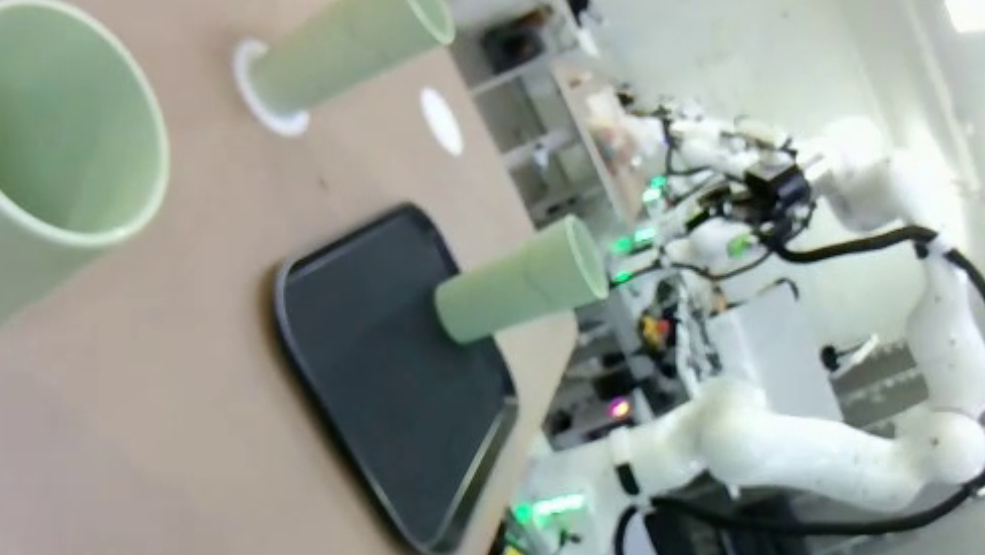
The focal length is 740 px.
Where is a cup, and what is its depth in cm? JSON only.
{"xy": [555, 272], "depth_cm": 68.3}
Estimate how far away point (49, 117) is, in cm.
19.2
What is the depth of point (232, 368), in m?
0.427
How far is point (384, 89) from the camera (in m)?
0.801
